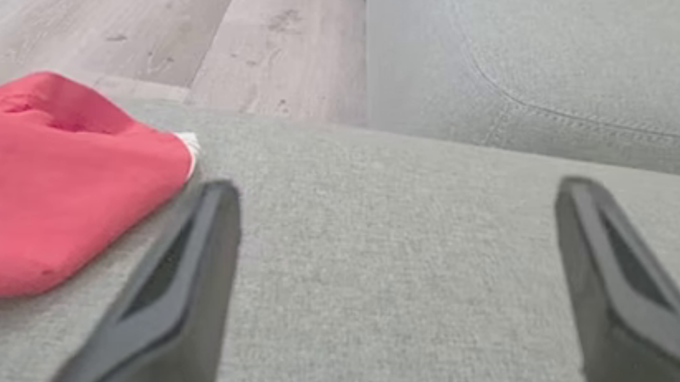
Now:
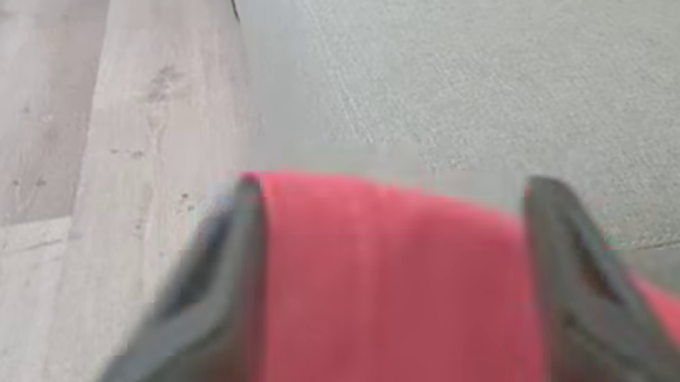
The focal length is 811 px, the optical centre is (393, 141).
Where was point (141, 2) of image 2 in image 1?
out of view
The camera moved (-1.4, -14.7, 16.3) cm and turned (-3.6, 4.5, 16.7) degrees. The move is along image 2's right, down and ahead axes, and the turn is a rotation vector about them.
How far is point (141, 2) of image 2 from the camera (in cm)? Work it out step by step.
Same point in image 1: out of view, so can't triangulate
Depth by eye ≈ 171.1 cm
